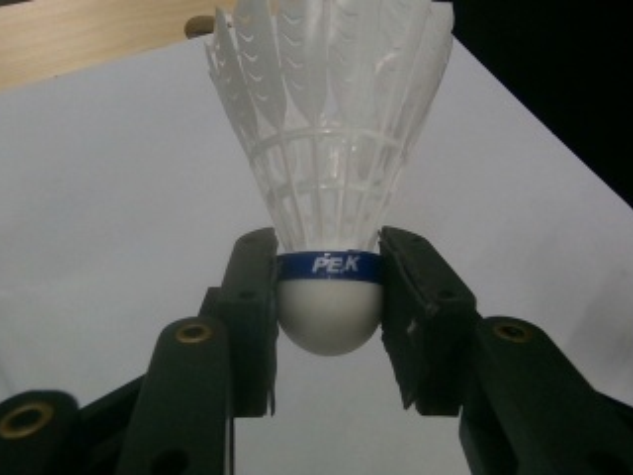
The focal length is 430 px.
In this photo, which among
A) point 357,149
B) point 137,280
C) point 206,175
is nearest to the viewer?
point 357,149

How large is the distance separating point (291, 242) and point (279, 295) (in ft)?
0.040

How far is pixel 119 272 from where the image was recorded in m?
0.255

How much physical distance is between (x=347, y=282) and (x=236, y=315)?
26mm

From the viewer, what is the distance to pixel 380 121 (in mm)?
90

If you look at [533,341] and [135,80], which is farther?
[135,80]

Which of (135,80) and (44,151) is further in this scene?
(135,80)

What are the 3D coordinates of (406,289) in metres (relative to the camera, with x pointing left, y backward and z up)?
(-0.017, -0.083, -0.010)

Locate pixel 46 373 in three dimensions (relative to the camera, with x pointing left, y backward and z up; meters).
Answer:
(0.144, -0.219, -0.073)

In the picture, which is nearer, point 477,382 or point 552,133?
point 477,382

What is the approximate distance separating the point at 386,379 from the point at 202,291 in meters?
0.133

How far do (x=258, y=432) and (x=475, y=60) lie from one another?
1.460 ft

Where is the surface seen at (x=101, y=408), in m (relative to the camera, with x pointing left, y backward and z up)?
(0.033, -0.063, -0.026)

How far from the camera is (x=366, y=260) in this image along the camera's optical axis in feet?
0.305

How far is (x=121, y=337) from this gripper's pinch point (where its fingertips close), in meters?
0.177

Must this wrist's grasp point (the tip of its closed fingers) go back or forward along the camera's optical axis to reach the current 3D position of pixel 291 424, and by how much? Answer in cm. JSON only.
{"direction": "forward", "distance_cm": 13.8}

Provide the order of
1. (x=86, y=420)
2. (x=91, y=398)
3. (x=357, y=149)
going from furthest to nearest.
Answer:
(x=91, y=398) → (x=357, y=149) → (x=86, y=420)

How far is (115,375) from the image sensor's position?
0.756 ft

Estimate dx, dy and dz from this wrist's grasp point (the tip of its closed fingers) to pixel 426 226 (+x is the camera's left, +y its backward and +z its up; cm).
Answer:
(-8.7, -24.1, 1.6)

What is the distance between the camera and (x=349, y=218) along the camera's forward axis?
0.304 feet

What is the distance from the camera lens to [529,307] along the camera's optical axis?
35.4cm

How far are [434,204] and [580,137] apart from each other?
29.2cm

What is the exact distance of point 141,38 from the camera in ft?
1.203

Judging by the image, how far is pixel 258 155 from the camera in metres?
0.094

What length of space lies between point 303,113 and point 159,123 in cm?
25.6

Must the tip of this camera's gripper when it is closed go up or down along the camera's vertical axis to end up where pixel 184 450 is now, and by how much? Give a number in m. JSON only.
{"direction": "down", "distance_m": 0.017}

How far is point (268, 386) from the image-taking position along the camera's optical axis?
3.10 inches
